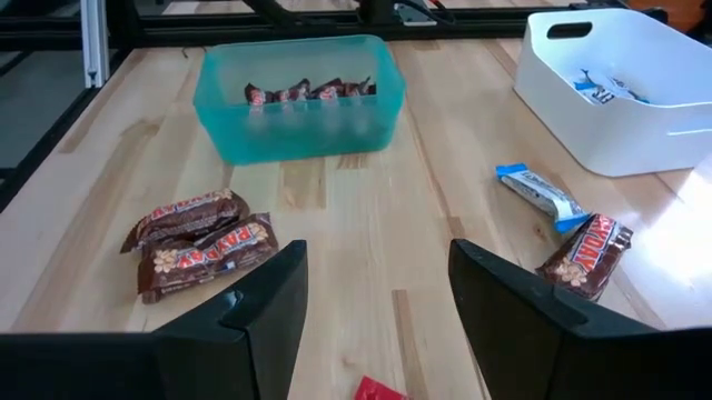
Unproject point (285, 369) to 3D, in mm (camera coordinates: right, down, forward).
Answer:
(-15, 38, 81)

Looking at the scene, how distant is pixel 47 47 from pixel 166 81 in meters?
0.225

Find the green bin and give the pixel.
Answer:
[296,95]

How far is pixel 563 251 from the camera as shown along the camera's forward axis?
0.255 m

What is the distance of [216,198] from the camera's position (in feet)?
0.922

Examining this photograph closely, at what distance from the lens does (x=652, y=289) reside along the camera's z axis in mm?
256

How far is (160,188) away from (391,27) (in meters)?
0.387

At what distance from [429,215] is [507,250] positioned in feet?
0.217

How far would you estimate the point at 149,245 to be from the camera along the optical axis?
0.836 feet

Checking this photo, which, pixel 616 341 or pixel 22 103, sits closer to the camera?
pixel 616 341

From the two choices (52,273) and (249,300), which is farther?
(52,273)

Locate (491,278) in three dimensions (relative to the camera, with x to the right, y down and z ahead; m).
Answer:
(0.031, 0.018, 0.081)

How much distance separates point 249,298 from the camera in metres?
0.069

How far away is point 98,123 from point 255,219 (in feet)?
0.834

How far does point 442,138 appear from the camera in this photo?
1.237 feet

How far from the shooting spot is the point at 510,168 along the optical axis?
33.0 cm

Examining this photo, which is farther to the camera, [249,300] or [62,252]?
[62,252]

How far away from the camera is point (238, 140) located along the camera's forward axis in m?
0.322
